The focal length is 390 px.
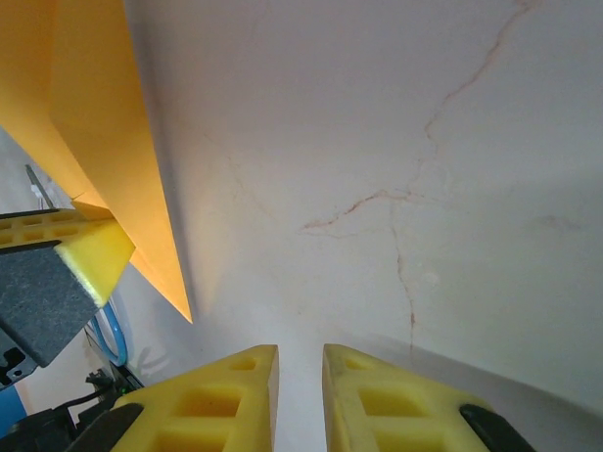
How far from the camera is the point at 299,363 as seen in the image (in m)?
0.157

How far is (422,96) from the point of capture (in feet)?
0.274

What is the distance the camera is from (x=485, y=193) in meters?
0.080

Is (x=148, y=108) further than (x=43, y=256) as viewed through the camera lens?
Yes

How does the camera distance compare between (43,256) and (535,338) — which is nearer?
(535,338)

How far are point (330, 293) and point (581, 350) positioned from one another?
0.070 metres

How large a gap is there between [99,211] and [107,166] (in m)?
0.026

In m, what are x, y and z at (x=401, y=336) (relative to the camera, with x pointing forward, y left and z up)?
(0.110, -0.029, -0.031)

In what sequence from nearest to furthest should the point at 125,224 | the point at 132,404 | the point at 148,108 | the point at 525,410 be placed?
the point at 132,404 → the point at 525,410 → the point at 125,224 → the point at 148,108

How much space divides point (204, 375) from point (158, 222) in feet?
0.404

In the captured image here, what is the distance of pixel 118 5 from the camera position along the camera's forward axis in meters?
0.149

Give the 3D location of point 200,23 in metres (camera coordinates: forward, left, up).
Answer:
(0.137, 0.036, 0.073)

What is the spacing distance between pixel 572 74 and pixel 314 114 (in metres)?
0.062

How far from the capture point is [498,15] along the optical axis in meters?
0.068

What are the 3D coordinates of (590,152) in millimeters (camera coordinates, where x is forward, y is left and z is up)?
(65, -48, 12)

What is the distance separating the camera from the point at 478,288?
0.287ft

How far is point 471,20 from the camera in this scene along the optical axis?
0.235ft

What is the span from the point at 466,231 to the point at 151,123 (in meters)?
0.167

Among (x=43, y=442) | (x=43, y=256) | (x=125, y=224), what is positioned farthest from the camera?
(x=43, y=442)

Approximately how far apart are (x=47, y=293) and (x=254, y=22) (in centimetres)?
13.3

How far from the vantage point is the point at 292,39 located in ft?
0.349

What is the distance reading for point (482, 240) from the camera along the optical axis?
83 millimetres

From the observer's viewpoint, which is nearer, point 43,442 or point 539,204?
point 539,204
